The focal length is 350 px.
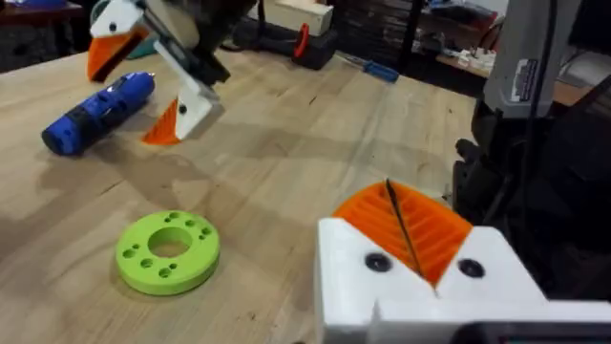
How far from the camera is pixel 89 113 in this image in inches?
17.01

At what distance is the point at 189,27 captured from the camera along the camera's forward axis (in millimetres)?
360

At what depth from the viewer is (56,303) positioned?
0.913 feet

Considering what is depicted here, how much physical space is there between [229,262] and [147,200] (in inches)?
4.90

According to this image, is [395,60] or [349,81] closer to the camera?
[349,81]

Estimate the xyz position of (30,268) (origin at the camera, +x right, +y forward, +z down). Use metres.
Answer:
(-0.233, 0.297, 0.080)

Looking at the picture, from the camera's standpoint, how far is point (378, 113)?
2.281 feet

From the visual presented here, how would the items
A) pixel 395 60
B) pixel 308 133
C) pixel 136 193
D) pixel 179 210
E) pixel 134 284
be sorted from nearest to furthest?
pixel 134 284 → pixel 179 210 → pixel 136 193 → pixel 308 133 → pixel 395 60

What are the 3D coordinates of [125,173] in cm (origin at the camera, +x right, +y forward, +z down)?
(-21.1, 41.5, -0.2)

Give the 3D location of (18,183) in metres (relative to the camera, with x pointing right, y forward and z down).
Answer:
(-0.303, 0.371, 0.009)

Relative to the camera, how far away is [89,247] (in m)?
0.325

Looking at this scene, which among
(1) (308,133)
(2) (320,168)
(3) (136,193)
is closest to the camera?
(3) (136,193)

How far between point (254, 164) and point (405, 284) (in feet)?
1.271

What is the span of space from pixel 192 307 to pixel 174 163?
0.209 metres

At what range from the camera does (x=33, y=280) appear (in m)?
0.290

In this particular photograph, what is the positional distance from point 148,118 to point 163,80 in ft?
0.473

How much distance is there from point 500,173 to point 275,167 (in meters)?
0.284

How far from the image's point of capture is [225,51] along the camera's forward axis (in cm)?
82.8

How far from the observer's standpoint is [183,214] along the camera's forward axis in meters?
0.354

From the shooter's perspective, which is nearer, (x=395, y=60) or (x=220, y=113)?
(x=220, y=113)

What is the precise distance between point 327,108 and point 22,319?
0.538 m

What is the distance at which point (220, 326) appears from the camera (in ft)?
0.947

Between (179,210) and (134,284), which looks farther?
(179,210)
